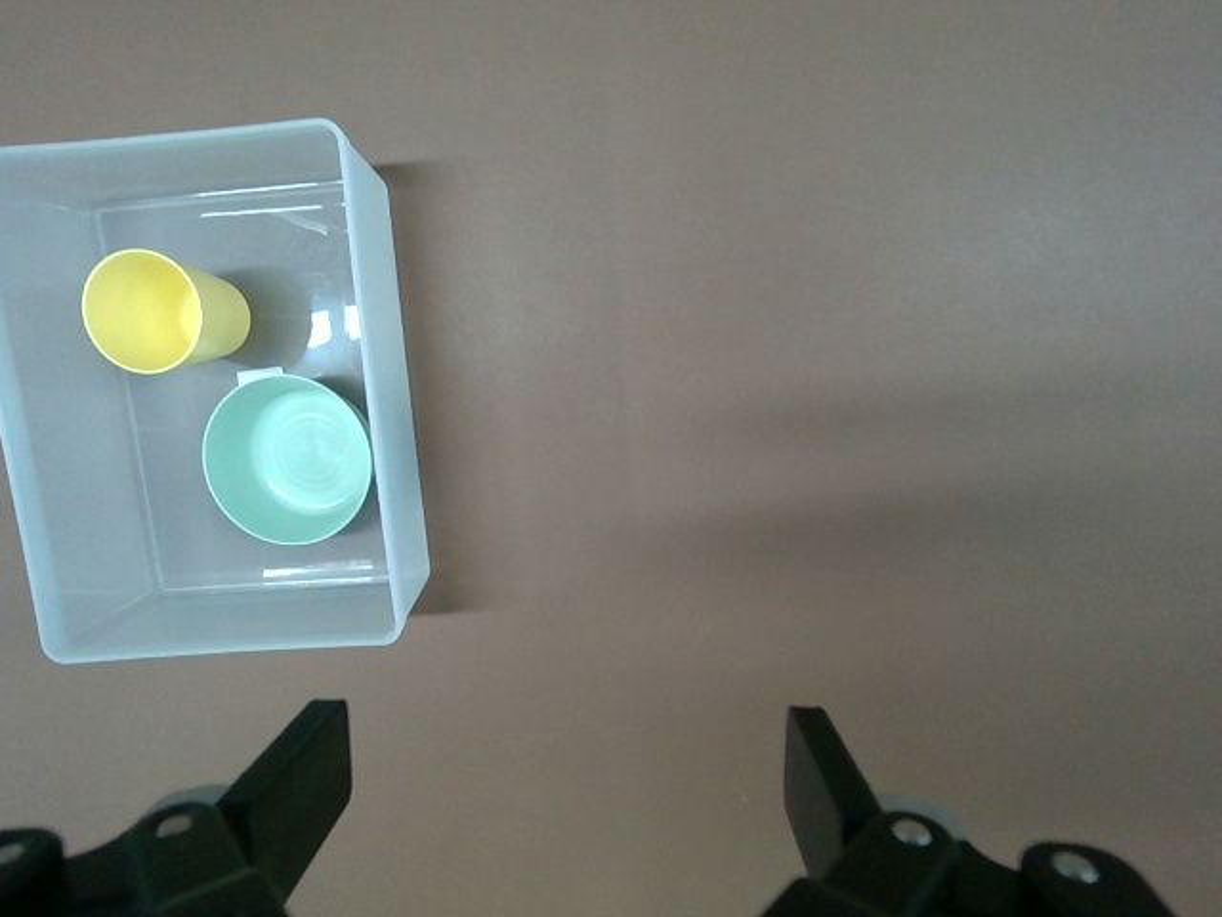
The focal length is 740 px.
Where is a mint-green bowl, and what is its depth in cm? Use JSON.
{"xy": [285, 459], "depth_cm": 55.5}
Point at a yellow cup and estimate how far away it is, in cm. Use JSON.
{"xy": [161, 314], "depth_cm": 50.9}
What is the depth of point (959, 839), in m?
0.105
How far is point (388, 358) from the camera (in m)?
0.493
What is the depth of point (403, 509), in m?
0.501
